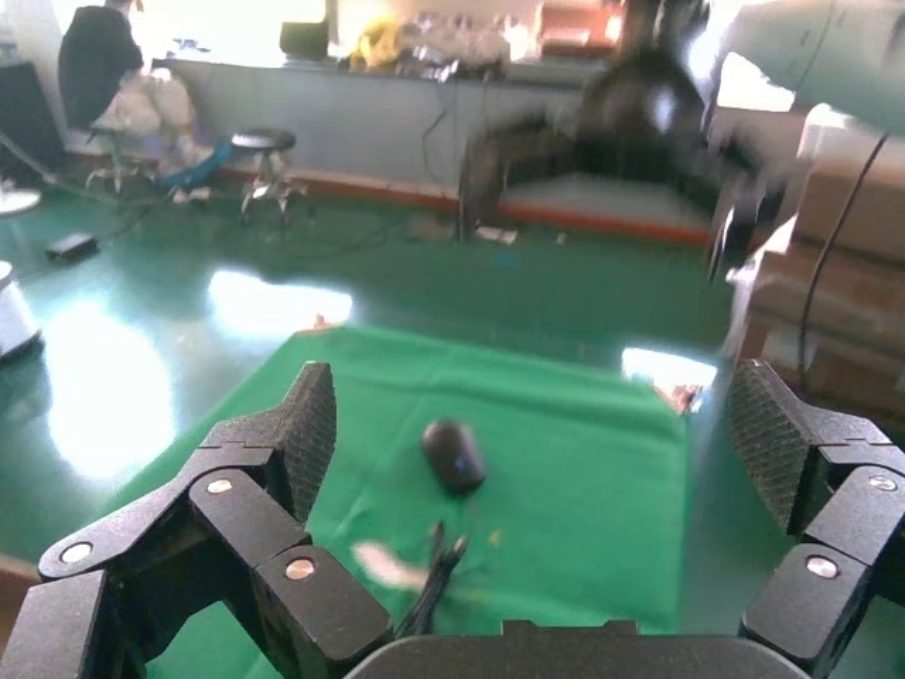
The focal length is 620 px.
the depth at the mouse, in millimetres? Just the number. 727
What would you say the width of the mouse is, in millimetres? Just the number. 59
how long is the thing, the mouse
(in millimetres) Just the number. 96
